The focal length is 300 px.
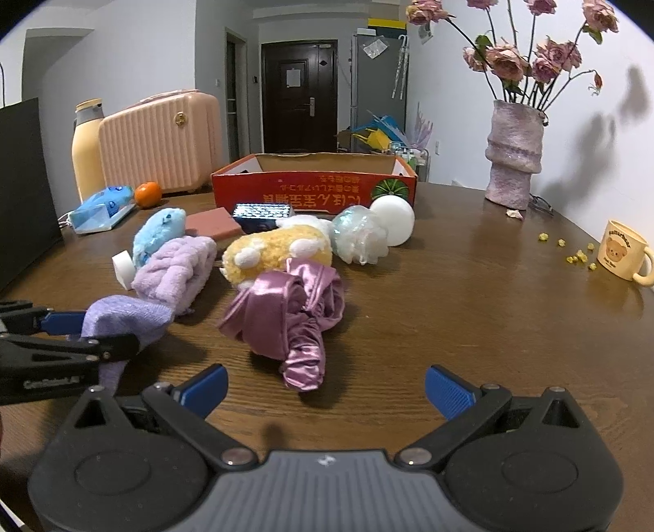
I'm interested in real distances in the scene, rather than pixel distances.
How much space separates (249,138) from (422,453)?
4.522m

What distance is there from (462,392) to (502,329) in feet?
0.617

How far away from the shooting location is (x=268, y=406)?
186mm

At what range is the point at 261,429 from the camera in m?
0.171

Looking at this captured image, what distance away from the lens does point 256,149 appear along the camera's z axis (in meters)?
4.232

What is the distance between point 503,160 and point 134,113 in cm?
82.1

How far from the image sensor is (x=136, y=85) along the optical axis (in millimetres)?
2022

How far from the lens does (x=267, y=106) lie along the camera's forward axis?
4.107 metres

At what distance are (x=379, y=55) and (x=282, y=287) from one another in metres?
3.213

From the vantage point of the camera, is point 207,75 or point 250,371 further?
point 207,75

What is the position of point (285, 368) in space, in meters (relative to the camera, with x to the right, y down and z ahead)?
(-0.025, 0.043, 0.177)

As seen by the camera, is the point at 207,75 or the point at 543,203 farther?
the point at 207,75

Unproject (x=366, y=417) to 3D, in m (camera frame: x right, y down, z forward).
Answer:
(0.025, 0.076, 0.180)

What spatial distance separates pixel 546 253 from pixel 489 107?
3.241 feet

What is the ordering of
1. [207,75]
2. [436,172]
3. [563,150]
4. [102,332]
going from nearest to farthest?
[102,332], [563,150], [436,172], [207,75]

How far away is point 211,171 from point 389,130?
218.9cm

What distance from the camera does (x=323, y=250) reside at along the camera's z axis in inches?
10.72

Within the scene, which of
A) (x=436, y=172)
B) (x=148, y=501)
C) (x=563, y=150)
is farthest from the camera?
(x=436, y=172)

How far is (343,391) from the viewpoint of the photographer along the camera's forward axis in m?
0.198

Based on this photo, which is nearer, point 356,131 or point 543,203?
point 543,203

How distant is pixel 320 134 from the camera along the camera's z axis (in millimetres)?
4384

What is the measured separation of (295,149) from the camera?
14.880 ft

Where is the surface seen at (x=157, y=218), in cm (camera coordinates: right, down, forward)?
(-18.2, -8.3, 28.4)
